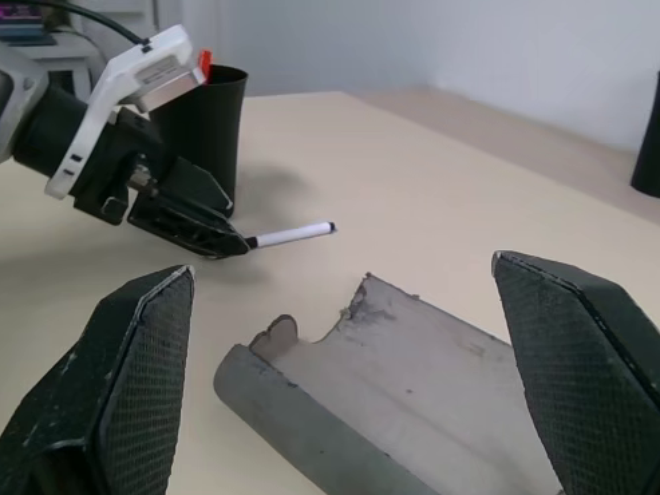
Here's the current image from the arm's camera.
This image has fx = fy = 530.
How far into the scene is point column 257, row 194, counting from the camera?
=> ~49.1 centimetres
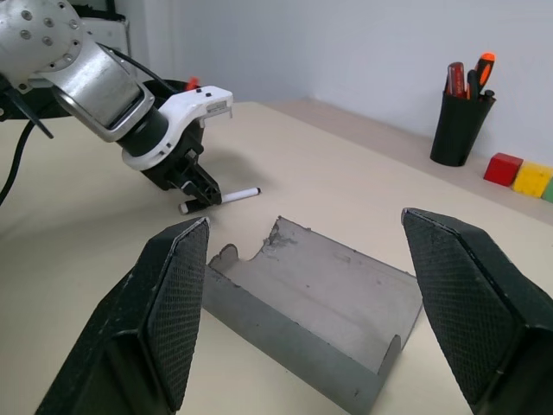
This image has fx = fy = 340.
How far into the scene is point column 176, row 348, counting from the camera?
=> ~7.1 centimetres
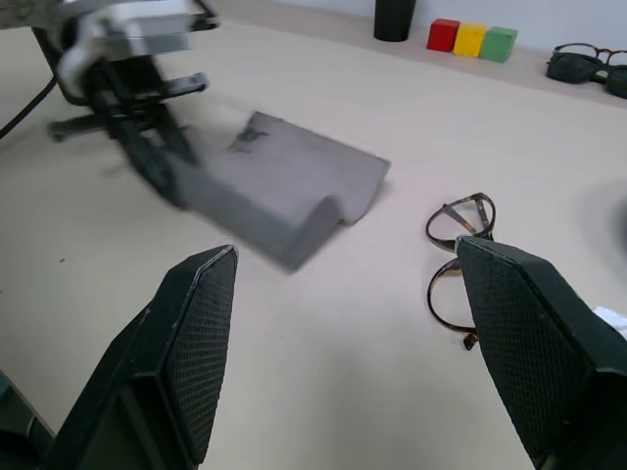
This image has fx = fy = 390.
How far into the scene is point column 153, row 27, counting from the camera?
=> ~21.0 centimetres
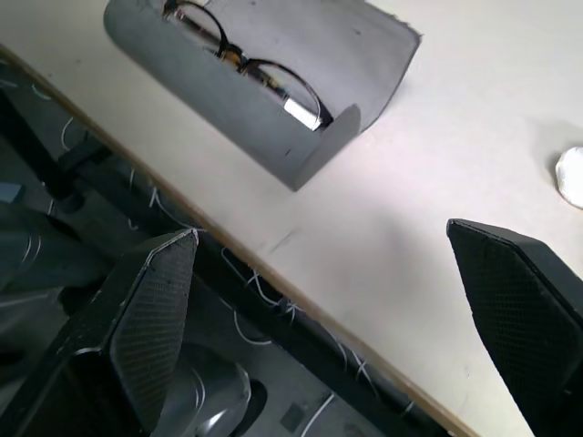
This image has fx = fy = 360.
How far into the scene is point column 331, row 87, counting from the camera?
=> ~22.9 centimetres
